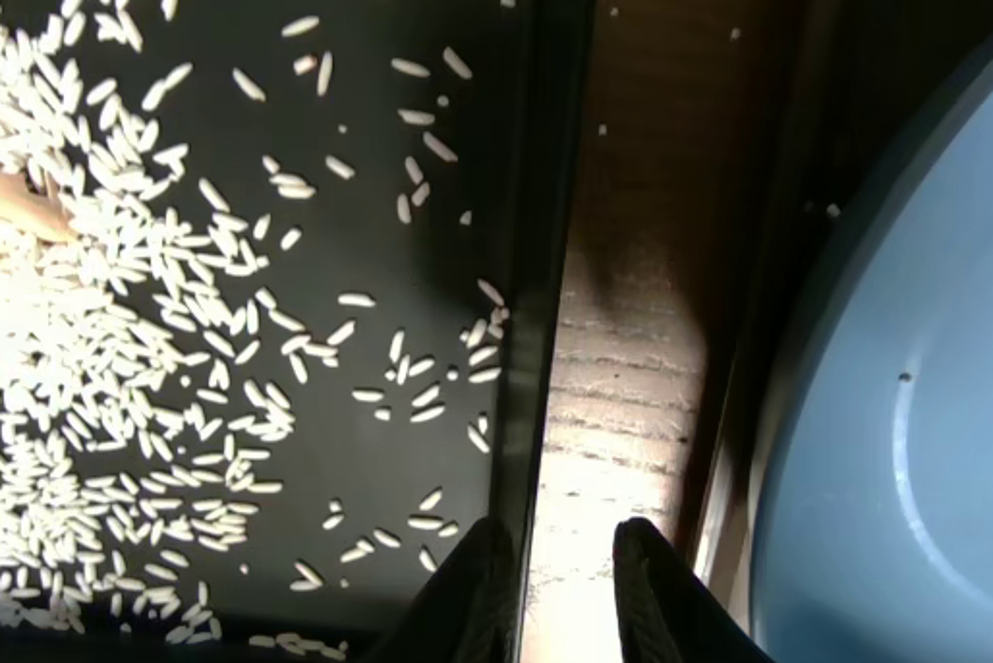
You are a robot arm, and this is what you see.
From the hand's current position, the light-blue bowl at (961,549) is to the right.
The light-blue bowl has a depth from the camera of 13.6 cm.
The up/down move of the end effector in its own frame that lines it up with the light-blue bowl is 3.1 cm down.
